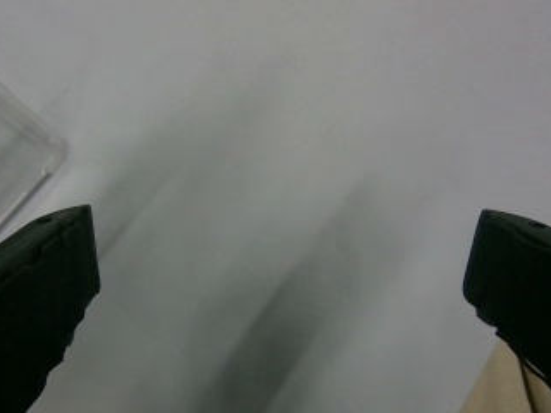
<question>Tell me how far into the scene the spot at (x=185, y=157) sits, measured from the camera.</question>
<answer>About 16.1 cm.</answer>
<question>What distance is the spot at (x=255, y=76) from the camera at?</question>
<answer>Close to 17.3 cm.</answer>
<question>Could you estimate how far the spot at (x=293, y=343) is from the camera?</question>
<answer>The spot at (x=293, y=343) sits about 14.9 cm away.</answer>
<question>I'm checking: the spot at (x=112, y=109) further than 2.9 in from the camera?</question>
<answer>yep</answer>
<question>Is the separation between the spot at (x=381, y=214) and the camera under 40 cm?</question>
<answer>yep</answer>
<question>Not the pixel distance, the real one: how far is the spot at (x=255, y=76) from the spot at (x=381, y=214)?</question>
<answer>I get 8.4 cm.</answer>
